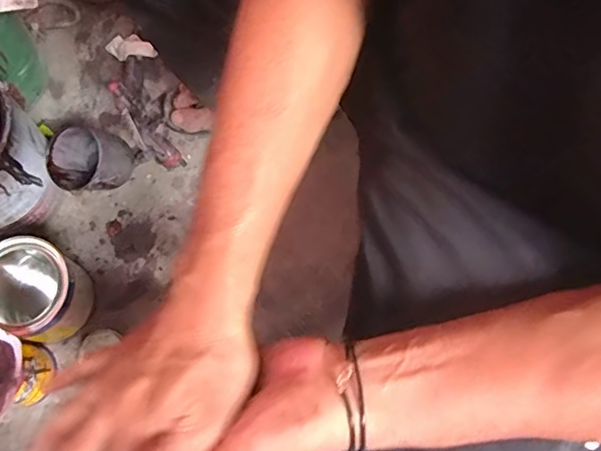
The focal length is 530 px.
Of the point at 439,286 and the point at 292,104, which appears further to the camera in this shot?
the point at 439,286

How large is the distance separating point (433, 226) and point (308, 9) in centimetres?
18.6

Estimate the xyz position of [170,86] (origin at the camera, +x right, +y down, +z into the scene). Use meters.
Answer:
(-0.194, -0.208, 0.759)

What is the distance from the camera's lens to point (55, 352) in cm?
63.3

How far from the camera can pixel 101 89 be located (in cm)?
74.5

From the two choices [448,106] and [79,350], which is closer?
[448,106]

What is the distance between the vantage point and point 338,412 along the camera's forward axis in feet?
1.014

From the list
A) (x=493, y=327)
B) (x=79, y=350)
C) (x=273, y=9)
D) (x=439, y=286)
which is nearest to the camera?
(x=273, y=9)

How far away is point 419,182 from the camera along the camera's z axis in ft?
1.311

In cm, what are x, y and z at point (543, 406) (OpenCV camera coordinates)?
(13.1, 9.8, 31.3)

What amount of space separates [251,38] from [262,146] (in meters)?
0.067

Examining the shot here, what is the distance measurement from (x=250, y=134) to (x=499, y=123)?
14.4 centimetres

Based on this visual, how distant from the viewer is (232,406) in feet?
1.036

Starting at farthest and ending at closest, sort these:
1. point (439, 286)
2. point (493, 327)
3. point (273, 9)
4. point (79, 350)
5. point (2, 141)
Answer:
point (79, 350) → point (2, 141) → point (439, 286) → point (493, 327) → point (273, 9)

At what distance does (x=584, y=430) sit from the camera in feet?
1.040

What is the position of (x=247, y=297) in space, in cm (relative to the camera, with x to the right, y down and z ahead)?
(-3.4, 4.4, 33.3)

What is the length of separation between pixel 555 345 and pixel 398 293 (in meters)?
0.109

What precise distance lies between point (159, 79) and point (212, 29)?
0.335 m

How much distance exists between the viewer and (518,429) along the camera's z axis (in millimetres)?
319

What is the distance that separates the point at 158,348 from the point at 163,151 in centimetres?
41.8

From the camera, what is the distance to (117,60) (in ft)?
2.504

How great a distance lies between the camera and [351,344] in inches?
13.77
